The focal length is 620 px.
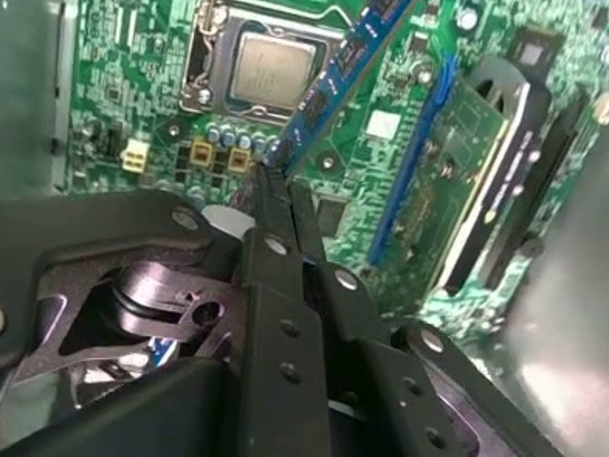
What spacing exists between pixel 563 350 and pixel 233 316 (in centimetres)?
24.6

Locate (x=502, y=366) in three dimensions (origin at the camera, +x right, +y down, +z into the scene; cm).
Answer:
(10.7, 7.5, 34.8)

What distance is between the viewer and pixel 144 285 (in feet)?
0.358

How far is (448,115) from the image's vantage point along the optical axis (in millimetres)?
266

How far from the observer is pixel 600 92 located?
293 millimetres

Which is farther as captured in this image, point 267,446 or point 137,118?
point 137,118

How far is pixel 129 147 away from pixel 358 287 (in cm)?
18.5

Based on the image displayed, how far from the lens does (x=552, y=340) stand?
1.027 feet

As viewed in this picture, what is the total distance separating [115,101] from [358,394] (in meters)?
0.218

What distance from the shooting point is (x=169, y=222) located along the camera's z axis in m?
0.114

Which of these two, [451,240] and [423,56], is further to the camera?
[423,56]

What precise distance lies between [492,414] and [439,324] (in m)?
0.245

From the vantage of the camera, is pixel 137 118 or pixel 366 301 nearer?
pixel 366 301

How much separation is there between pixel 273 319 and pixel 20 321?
39 millimetres

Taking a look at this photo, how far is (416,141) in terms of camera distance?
0.947 feet

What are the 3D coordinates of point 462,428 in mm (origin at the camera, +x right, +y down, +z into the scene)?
(28, 36, 114)

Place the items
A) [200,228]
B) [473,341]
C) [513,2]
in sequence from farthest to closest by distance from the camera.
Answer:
[473,341] > [513,2] > [200,228]

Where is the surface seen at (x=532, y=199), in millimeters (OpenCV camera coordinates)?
(108, -14, 308)

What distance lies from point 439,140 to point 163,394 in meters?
0.213

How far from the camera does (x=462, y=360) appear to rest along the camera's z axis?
5.05 inches

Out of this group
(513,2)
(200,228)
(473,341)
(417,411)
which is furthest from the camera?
(473,341)

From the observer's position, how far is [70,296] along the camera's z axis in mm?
95

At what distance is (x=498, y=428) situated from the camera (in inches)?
4.32
